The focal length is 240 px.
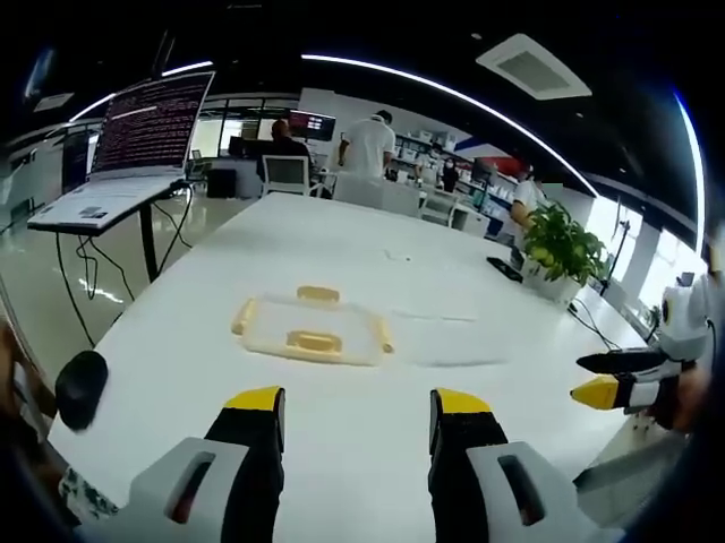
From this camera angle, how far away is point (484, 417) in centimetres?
7.2

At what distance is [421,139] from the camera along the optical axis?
4.875 meters

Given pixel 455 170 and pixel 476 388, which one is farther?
pixel 455 170

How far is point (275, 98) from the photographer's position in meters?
4.076

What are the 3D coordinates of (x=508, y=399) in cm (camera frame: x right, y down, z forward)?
(20.4, 16.3, 24.9)

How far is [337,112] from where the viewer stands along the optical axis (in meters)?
4.518

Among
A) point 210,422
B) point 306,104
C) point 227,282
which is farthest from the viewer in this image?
point 306,104

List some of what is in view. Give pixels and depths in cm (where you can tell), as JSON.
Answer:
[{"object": "white tabletop", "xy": [340, 453], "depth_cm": 17.0}, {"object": "potted plant", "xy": [563, 251], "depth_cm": 57.0}, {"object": "stand", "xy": [148, 240]}]

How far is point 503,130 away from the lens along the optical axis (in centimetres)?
417.3

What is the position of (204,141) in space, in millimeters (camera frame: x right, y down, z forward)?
(-3356, -3030, 3779)

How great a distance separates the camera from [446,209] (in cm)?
315.6

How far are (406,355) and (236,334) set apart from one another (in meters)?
0.219

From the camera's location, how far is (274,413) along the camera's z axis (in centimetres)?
8.1

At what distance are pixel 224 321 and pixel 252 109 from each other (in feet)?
19.339

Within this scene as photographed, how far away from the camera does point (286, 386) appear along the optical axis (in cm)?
22.1

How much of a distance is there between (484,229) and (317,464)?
12.543ft

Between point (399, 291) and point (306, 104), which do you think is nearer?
point (399, 291)

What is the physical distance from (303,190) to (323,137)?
4.392 ft
